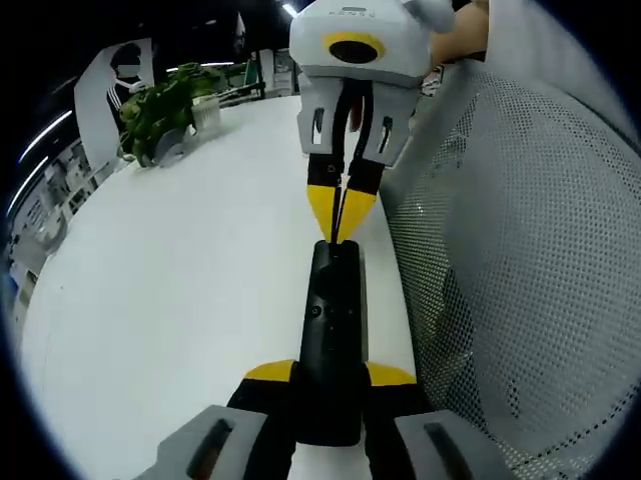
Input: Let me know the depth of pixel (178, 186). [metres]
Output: 0.291
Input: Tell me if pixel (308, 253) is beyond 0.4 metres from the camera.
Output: no
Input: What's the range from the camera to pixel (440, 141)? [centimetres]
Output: 15.8
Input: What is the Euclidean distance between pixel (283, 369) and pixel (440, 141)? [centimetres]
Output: 21.6
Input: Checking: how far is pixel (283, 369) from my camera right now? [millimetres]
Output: 91
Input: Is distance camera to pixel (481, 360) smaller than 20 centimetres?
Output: yes
